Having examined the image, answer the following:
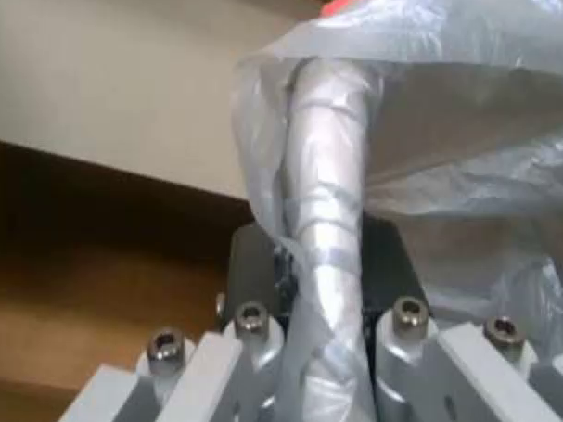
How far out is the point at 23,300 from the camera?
55.4cm

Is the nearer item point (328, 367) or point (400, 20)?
point (328, 367)

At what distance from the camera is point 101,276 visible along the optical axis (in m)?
0.620

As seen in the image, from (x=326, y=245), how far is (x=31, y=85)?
33.1cm

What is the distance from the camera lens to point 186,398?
3.17 inches

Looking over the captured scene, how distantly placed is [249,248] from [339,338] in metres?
0.037

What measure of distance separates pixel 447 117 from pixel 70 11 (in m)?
0.300

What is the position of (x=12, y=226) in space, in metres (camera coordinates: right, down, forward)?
(-0.377, 0.017, 0.627)

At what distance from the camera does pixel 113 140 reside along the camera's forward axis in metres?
0.380

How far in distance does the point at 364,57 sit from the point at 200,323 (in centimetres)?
52.7

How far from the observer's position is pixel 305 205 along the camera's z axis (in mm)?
116

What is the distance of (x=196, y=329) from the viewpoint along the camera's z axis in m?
0.604

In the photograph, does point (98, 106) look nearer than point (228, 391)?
No

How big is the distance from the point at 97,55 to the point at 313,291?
306mm

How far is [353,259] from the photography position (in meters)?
0.111

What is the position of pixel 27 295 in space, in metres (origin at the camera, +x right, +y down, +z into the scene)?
(-0.315, 0.079, 0.560)

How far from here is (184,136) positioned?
1.265 feet

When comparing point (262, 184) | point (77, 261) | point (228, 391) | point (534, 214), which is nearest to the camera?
point (228, 391)

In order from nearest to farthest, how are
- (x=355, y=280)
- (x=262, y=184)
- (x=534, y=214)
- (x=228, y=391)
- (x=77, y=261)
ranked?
(x=228, y=391), (x=355, y=280), (x=262, y=184), (x=534, y=214), (x=77, y=261)

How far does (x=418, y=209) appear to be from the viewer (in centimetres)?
16.4

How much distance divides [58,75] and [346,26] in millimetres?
303

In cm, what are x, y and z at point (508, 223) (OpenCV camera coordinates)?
(8.2, 0.3, 16.5)
